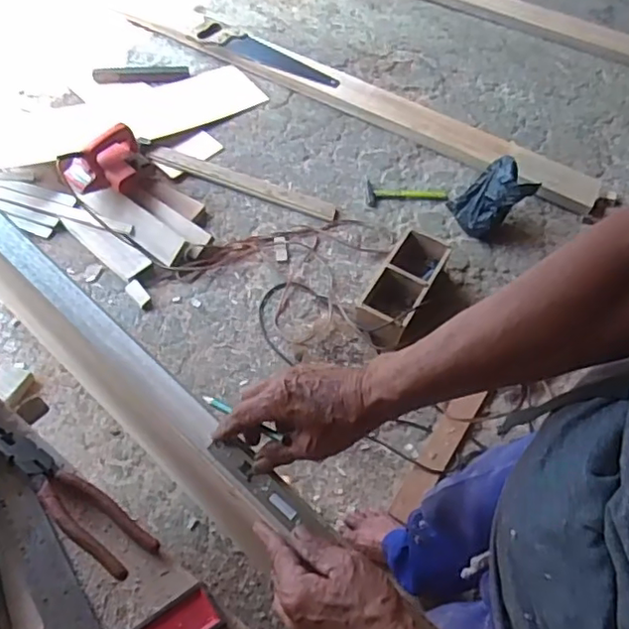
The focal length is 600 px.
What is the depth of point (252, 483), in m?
0.52
